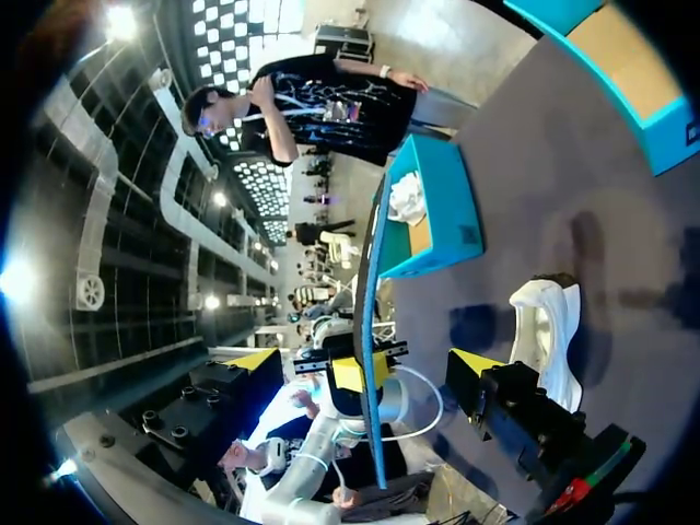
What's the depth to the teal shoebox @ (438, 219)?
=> Close to 445 mm.
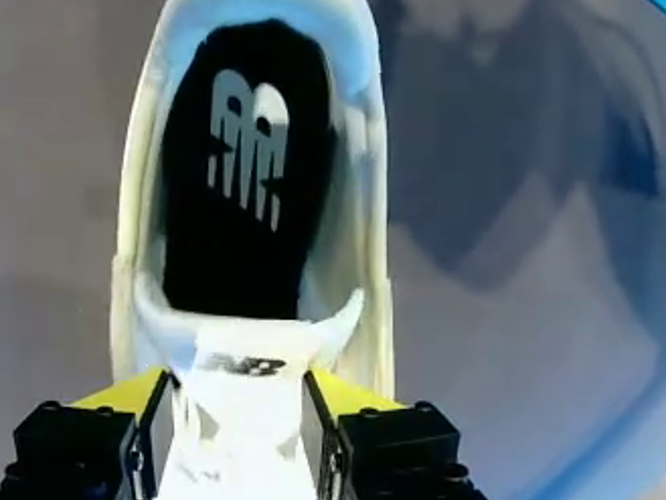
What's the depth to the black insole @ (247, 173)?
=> Close to 156 mm.
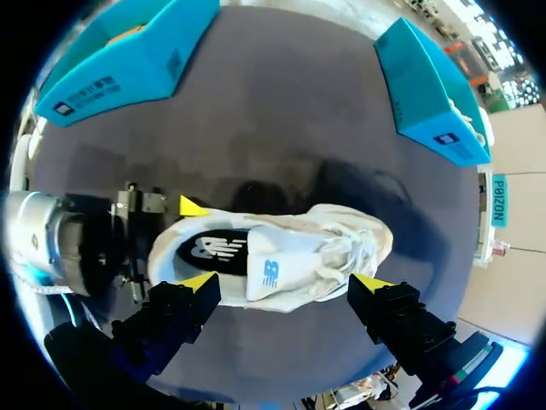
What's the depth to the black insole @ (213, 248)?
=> Close to 178 mm.
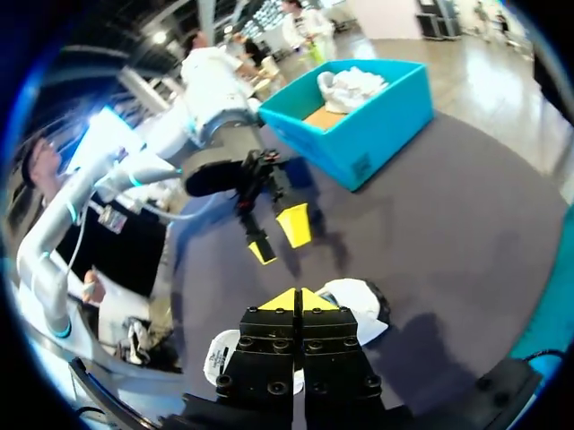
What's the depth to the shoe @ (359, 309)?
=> Close to 160 mm.
